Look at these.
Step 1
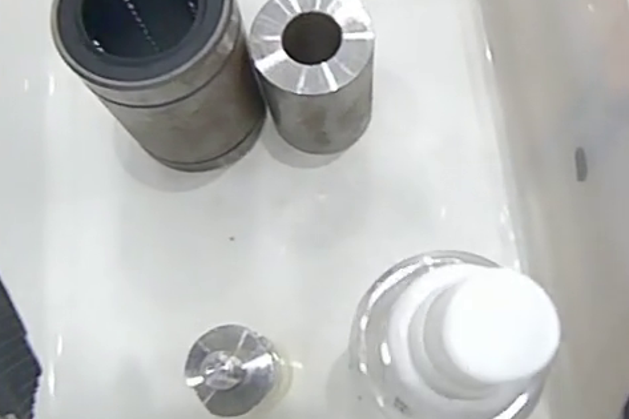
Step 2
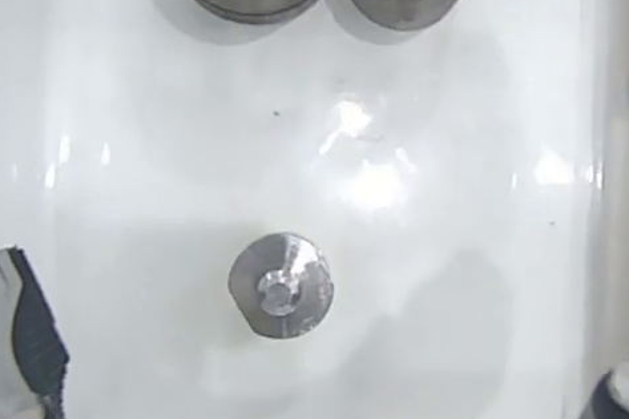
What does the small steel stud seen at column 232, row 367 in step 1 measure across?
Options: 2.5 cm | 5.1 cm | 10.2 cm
2.5 cm
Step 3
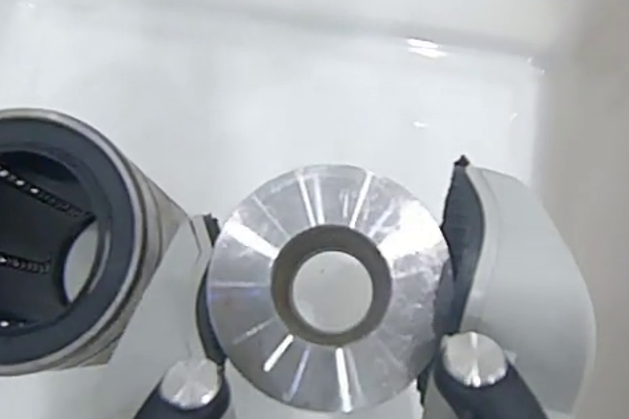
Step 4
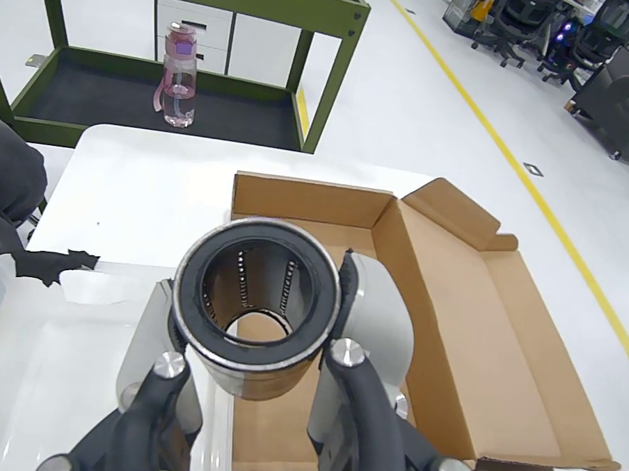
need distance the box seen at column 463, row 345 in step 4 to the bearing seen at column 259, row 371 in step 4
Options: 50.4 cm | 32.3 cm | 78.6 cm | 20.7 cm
32.3 cm
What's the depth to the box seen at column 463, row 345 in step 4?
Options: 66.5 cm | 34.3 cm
34.3 cm
